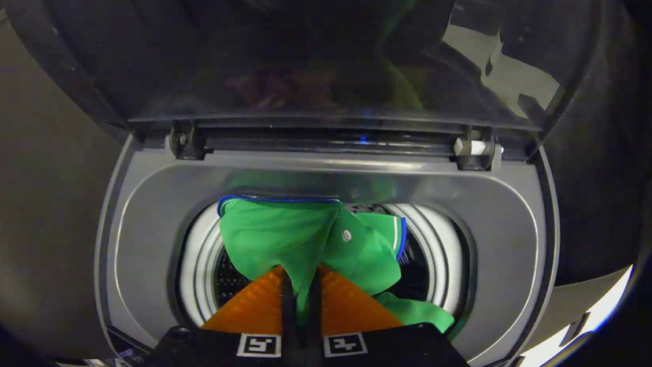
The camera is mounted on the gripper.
camera-to-point 356,146 distance: 0.22m
greater camera distance (point 322,286, point 146,220): point 146,220
point 146,220–point 322,286 distance: 0.20m
point 364,115 depth from viewpoint: 0.19m
